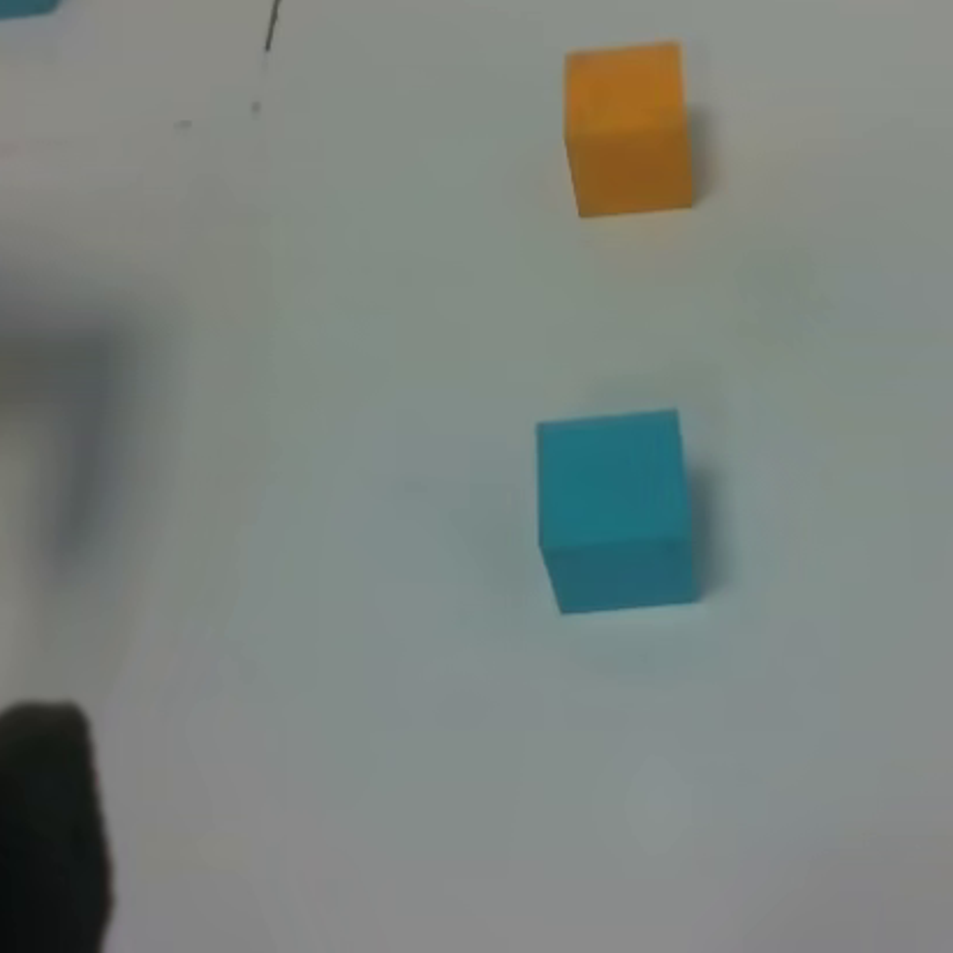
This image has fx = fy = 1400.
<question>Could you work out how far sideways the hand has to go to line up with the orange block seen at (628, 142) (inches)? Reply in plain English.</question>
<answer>The left/right gap between the gripper fingers and the orange block seen at (628, 142) measures 1.4 inches to the right.</answer>
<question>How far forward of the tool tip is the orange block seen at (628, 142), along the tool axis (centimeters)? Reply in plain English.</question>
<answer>The axial distance from the jaws to the orange block seen at (628, 142) is 35.8 centimeters.</answer>
